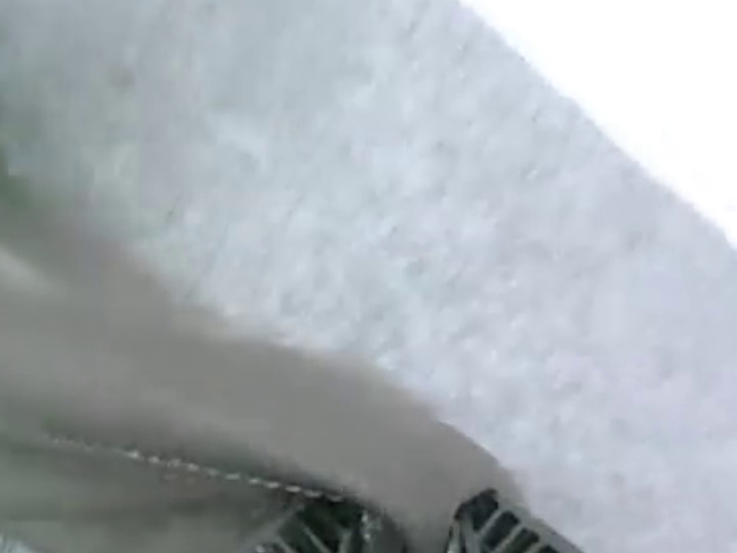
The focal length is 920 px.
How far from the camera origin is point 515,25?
486 mm

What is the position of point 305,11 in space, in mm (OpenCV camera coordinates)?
(-28, -122, 444)

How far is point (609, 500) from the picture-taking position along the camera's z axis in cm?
39.9

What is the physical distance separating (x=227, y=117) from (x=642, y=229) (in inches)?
8.56

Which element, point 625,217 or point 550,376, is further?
point 625,217

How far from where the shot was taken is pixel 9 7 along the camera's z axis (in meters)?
0.387

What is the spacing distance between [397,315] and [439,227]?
52 mm

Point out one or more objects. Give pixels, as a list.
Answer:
- olive shirt (19, 403)

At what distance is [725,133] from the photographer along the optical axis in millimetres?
463

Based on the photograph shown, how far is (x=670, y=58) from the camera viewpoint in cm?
45.3

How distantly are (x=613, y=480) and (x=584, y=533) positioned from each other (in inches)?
1.22

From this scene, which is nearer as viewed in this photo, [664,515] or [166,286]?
[166,286]

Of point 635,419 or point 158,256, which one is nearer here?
point 158,256

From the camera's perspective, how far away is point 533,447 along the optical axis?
39.6 centimetres

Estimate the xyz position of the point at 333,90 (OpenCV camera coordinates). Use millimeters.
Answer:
(-15, -84, 432)

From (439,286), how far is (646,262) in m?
0.125

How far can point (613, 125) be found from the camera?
493mm

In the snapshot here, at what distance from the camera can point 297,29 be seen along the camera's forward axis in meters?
0.438
